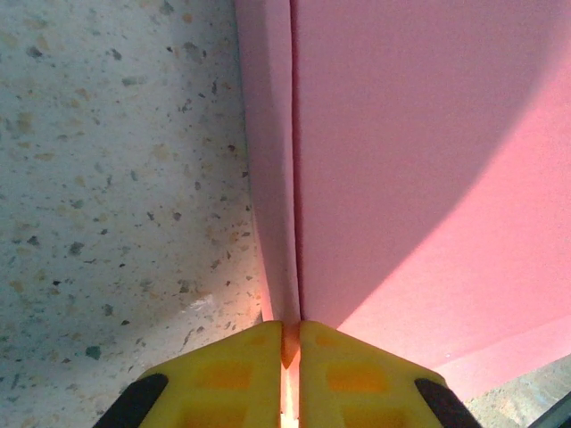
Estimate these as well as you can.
From the lens, the surface at (321, 168) is about 9.9 cm away.
From the look of it, the surface at (234, 325) is 11.1 cm from the camera.
Of the two, the surface at (184, 310) and the surface at (34, 288), the one nearest the camera is the surface at (34, 288).
In this image, the depth of the surface at (252, 155) is roughly 9.6 cm.
The camera sees the surface at (203, 20) at a depth of 8.3 cm.
Along the camera's viewing axis, the surface at (118, 113) is 7.8 cm out.
The straight-line distance between the surface at (252, 155) and the surface at (234, 325) is 5.4 cm.
